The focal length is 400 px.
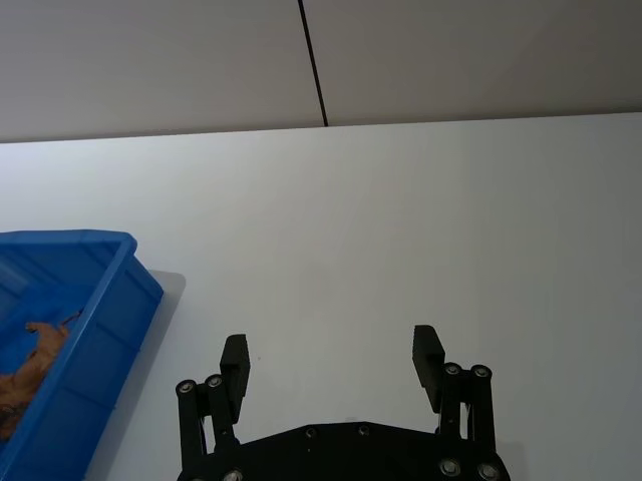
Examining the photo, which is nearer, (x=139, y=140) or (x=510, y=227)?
(x=510, y=227)

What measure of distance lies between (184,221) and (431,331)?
0.33 metres

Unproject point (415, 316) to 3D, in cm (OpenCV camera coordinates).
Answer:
(7.6, 5.9, 30.7)

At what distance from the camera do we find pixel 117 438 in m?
0.29

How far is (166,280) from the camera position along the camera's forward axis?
1.253 feet

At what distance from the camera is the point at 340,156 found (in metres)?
0.44

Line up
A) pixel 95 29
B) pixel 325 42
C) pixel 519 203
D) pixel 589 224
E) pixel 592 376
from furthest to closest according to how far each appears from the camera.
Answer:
pixel 95 29
pixel 325 42
pixel 519 203
pixel 589 224
pixel 592 376

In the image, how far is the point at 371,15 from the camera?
1.245 ft

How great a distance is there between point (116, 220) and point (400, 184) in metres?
0.32

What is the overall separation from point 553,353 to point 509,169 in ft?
0.61

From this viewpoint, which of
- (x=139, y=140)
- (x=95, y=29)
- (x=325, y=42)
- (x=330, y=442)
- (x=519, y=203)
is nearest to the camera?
(x=330, y=442)

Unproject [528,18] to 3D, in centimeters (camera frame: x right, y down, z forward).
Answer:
(19.0, -20.2, 35.4)

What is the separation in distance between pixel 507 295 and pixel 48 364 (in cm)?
36.4

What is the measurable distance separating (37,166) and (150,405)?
44.1cm

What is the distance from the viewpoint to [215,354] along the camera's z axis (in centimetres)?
32.0

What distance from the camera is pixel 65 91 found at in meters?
0.53

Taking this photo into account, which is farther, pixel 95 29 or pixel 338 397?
pixel 95 29

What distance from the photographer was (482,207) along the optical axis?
1.178 feet

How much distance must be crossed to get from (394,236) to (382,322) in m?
0.09

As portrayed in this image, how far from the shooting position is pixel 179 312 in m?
0.35

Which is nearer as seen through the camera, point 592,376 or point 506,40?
point 592,376

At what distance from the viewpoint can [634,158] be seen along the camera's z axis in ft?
1.17

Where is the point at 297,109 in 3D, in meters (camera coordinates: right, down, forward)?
(-0.025, -0.160, 0.481)
